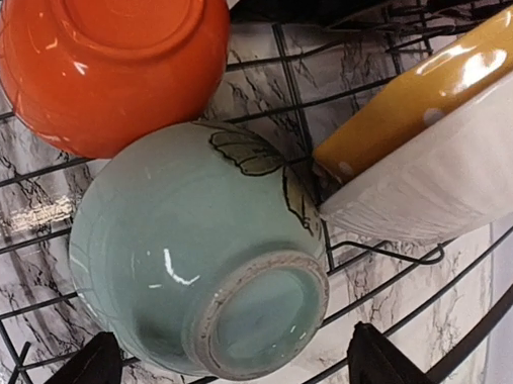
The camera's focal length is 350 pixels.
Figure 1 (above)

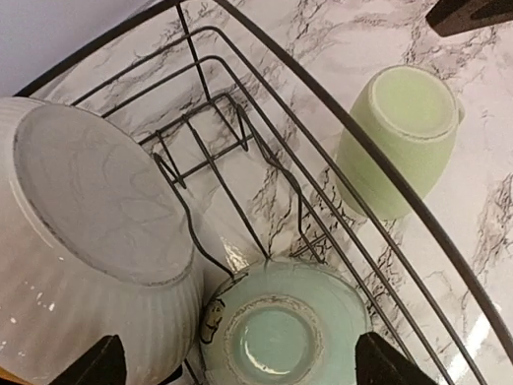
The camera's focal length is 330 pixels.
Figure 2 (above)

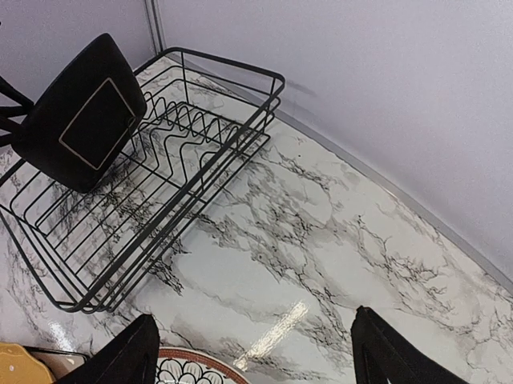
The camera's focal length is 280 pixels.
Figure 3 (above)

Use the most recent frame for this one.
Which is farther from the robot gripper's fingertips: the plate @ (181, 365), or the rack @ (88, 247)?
the rack
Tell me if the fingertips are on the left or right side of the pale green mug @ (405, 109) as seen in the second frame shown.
left
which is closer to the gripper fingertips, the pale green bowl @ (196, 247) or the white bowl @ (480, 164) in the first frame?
the pale green bowl
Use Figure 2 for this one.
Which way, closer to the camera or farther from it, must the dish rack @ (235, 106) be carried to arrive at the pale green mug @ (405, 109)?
closer
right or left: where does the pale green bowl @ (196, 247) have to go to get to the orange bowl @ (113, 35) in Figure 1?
left
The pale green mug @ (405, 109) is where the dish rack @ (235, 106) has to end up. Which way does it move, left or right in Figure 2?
right
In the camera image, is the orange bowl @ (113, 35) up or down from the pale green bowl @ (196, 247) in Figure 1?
up
